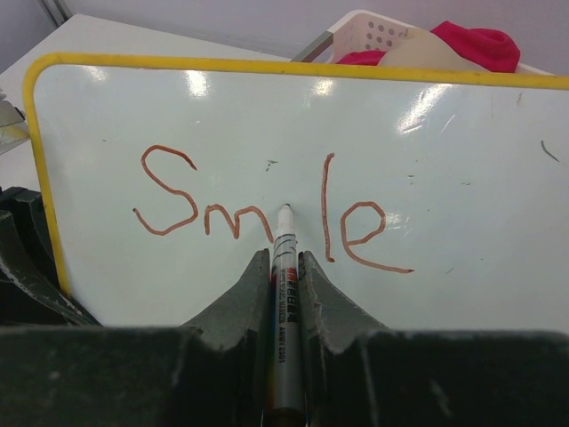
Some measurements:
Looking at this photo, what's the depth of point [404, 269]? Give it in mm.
211mm, roughly.

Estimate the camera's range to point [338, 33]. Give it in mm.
That's 486mm.

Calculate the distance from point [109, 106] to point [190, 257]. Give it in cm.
About 9.5cm apart.

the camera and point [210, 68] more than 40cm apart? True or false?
False

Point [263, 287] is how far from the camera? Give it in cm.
I'd say 10.4cm.

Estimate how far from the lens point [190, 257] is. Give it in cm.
23.1cm from the camera.

